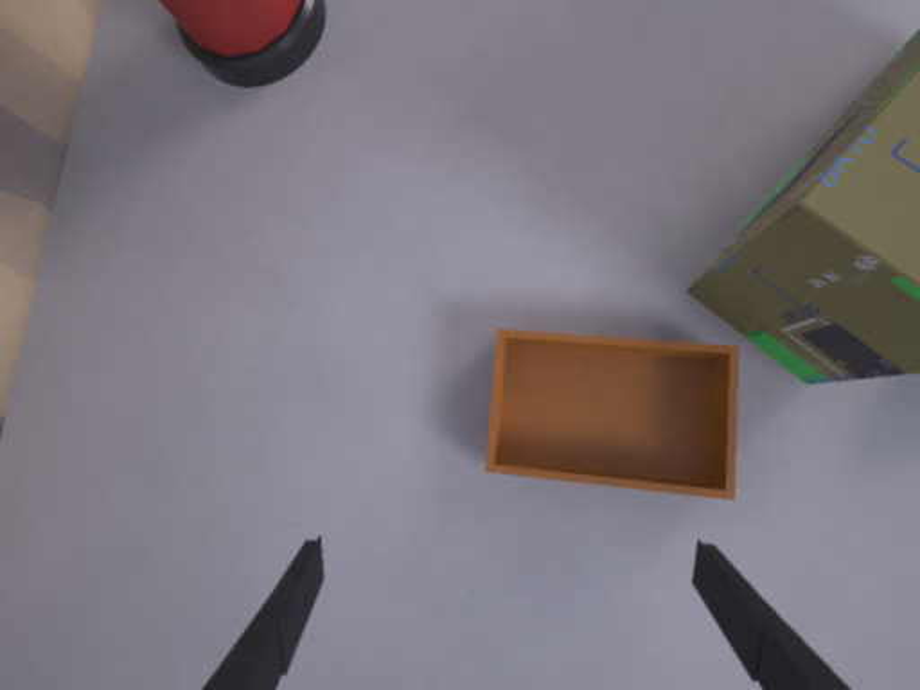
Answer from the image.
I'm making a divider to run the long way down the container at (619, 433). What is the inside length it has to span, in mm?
104 mm.
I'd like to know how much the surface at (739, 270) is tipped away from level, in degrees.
90°.
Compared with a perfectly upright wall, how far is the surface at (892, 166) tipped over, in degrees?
90°.
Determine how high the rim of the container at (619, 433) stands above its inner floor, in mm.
20 mm.
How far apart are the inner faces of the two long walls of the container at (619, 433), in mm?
62 mm.
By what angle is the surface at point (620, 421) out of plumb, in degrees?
90°.
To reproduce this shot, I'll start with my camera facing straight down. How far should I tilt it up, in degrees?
11°.
